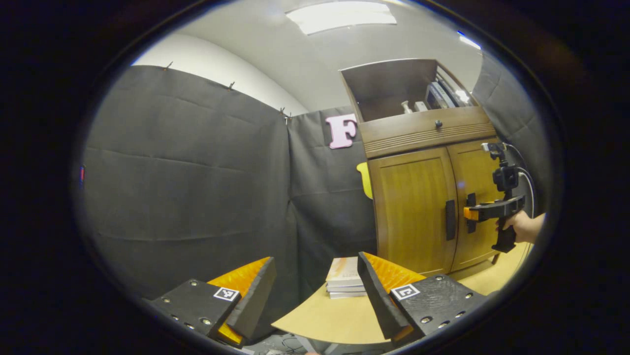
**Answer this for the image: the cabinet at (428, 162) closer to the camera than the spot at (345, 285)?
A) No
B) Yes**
B

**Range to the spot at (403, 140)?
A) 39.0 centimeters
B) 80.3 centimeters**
A

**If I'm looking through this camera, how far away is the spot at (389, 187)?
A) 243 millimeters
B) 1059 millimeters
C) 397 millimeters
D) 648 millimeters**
C

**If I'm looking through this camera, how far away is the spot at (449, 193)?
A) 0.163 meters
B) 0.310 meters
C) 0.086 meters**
B

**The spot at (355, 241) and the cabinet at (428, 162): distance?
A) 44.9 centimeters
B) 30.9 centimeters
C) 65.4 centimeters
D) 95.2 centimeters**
C

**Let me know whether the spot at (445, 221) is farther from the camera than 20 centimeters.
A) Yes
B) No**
A

